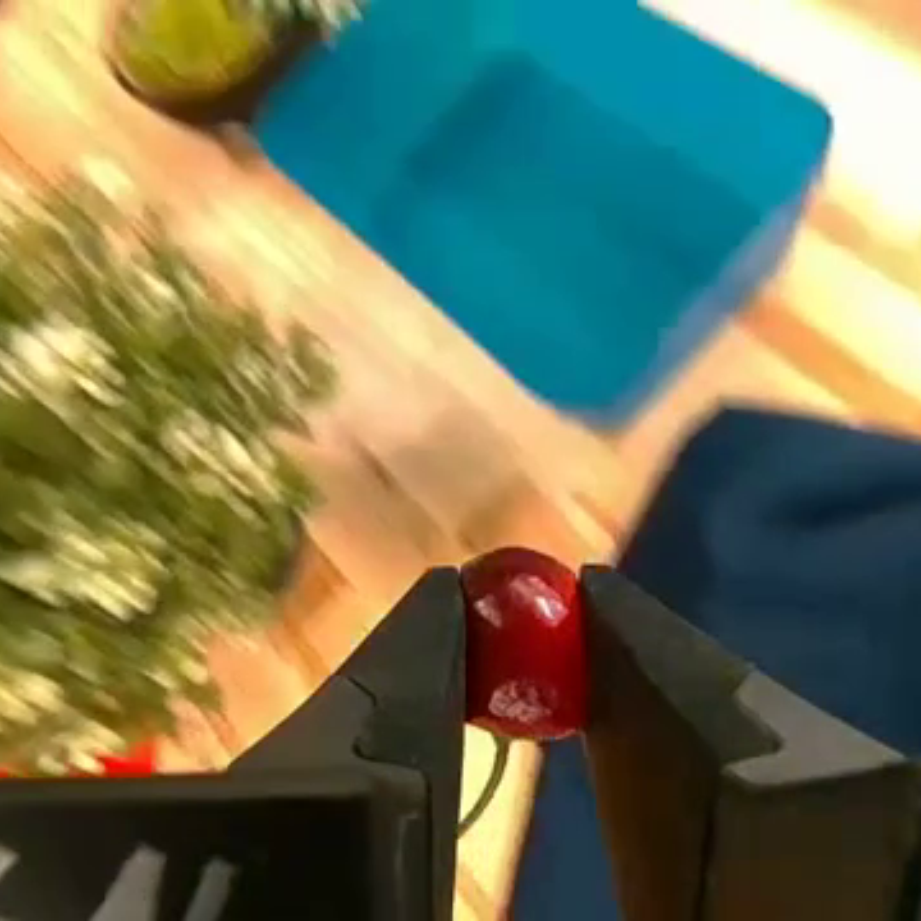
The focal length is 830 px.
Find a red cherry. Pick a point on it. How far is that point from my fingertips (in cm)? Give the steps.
Where the fingertips would meet: pixel (529, 605), depth ≈ 10.9 cm
Red cherry: pixel (525, 638), depth ≈ 9.2 cm
Ahead = object depth − fingertip depth = 9.2 − 10.9 = -1.7 cm
Right of the fingertips ≈ -0.2 cm
Down from the fingertips ≈ 0.1 cm
Distance = √(ahead² + right² + down²) = √((-1.7)² + (-0.2)² + 0.1²) = 1.7 cm
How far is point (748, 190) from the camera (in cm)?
31.6
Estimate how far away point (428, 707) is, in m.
0.07
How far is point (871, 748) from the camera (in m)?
0.06
